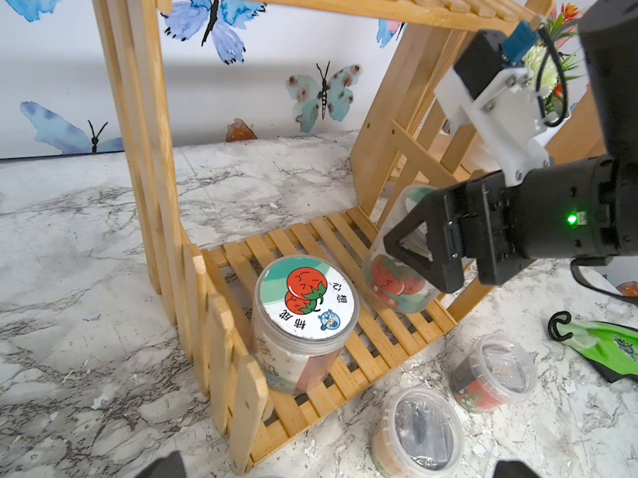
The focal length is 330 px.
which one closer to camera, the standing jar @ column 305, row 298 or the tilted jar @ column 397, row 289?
the standing jar

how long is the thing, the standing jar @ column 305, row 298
11 cm

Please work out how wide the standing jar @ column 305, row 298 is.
8 cm

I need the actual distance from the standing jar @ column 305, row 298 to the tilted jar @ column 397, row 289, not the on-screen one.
10 cm

